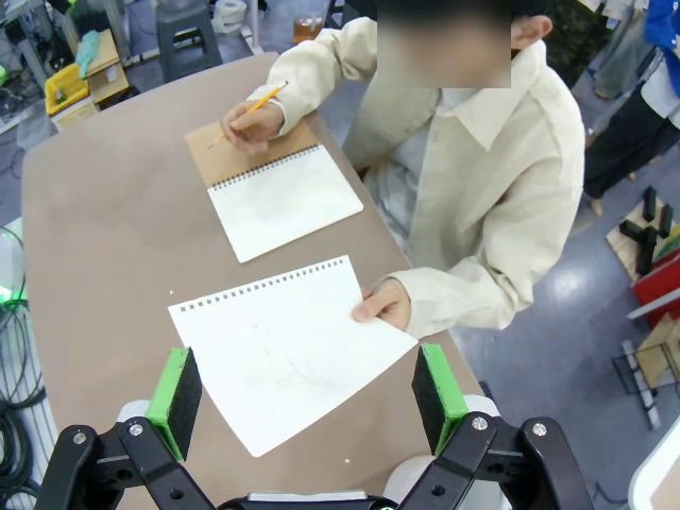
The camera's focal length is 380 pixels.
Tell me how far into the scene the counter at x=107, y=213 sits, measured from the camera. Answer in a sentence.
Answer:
The distance from the camera to the counter at x=107, y=213 is 558 millimetres.
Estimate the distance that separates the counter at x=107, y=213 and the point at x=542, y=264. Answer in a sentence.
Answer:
The direct distance between the counter at x=107, y=213 and the point at x=542, y=264 works out to 686 millimetres.
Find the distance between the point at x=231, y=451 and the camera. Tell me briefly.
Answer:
The depth of the point at x=231, y=451 is 448 millimetres.
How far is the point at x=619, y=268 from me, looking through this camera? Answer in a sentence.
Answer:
From the viewpoint of this photo, the point at x=619, y=268 is 1678 millimetres away.
